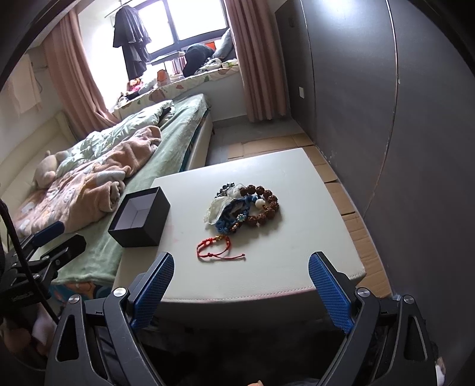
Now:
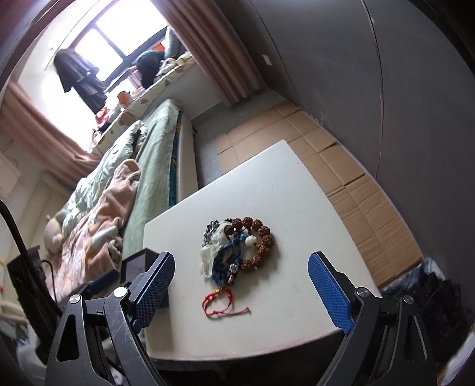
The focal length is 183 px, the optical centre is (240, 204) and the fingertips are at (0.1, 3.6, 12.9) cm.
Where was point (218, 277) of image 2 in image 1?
[222, 225]
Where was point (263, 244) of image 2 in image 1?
[271, 207]
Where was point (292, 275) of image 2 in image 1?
[290, 236]
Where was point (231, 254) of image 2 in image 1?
[241, 207]
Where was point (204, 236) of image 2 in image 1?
[220, 191]
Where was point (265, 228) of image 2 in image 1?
[274, 197]
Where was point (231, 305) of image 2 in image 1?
[227, 251]
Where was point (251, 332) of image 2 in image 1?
[242, 277]
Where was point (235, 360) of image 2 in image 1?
[217, 304]
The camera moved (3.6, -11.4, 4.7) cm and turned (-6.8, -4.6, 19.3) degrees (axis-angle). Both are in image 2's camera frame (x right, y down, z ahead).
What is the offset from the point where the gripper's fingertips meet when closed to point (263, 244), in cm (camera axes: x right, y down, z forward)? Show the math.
Same point in image 1: (271, 207)
Lens distortion: small
Without the rotation = (271, 207) rotated by (6.8, 4.6, -19.3) degrees = (282, 172)
Parallax in y = 172 - 244 = -72 px
Pixels from centre = 172 - 204 = -32 px
Depth = (focal length * move down - pixels from centre * move ahead) / parallax = (183 * (-11.4) - (-32) * 4.7) / (-72) = (-2086.2 - (-150.4)) / (-72) = -1935.8 / (-72) = 26.9 cm
Right of the camera: about 3.5 cm
Down from the camera: about 6.1 cm
From the fingertips = (right, down, depth) - fingertips = (3.5, 6.1, 26.9) - (0.1, 3.6, 12.9) = (3.4, 2.5, 14.0) cm
If I closed now, would that point be between the fingertips? no
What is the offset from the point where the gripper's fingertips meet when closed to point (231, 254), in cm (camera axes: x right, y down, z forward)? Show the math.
Same point in image 1: (241, 207)
Lens distortion: small
Without the rotation = (241, 207) rotated by (6.8, 4.6, -19.3) degrees = (253, 183)
Parallax in y = 183 - 254 = -71 px
Pixels from centre = 183 - 204 = -21 px
Depth = (focal length * move down - pixels from centre * move ahead) / parallax = (183 * (-11.4) - (-21) * 4.7) / (-71) = (-2086.2 - (-98.7)) / (-71) = -1987.5 / (-71) = 28.0 cm
Right of the camera: about -1.4 cm
Down from the camera: about 7.8 cm
From the fingertips = (right, down, depth) - fingertips = (-1.4, 7.8, 28.0) - (0.1, 3.6, 12.9) = (-1.5, 4.2, 15.1) cm
If I closed now, would that point be between the fingertips? no
